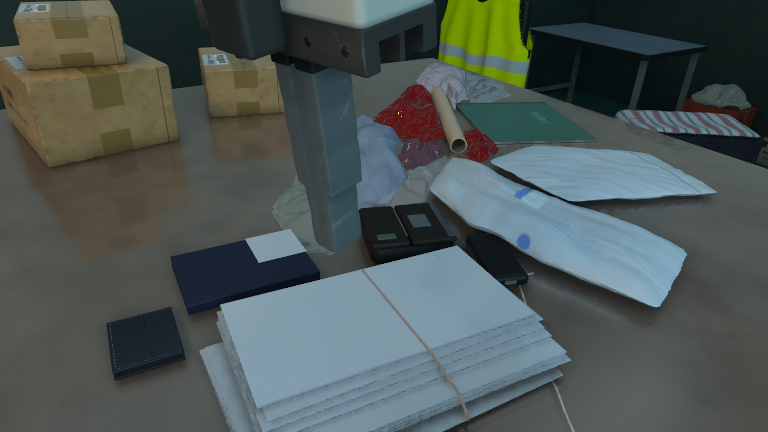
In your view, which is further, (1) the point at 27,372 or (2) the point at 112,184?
(2) the point at 112,184

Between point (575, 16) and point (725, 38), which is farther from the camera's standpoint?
point (575, 16)

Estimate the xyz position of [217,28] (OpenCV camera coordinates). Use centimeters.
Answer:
(-7.4, -8.4, 23.9)

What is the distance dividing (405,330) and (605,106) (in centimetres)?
403.6

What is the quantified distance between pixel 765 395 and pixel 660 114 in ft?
8.319

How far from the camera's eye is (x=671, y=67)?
149.07 inches

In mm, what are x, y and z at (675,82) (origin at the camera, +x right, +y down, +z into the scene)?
(2059, -943, 3789)

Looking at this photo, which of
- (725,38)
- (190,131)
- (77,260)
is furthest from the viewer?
(725,38)

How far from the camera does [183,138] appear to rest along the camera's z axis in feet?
3.323

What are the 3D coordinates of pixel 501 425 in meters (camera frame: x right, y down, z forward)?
(0.100, 0.178, 0.457)

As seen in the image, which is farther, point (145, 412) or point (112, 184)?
point (112, 184)

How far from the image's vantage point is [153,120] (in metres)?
0.956

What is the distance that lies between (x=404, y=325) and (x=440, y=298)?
0.059 meters

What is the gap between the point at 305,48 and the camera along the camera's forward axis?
0.238 metres

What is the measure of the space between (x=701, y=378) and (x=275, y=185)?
0.617 meters

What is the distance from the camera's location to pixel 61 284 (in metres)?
0.607

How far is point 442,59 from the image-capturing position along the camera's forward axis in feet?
7.281

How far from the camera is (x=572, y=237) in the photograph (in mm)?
668

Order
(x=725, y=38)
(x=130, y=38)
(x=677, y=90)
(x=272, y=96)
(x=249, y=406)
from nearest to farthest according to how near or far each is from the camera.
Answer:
(x=249, y=406) → (x=272, y=96) → (x=130, y=38) → (x=725, y=38) → (x=677, y=90)

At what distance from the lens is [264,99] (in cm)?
113.6

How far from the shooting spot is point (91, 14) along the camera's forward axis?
0.890m

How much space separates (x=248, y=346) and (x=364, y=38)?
0.356 metres

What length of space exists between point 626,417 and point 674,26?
398.3 cm
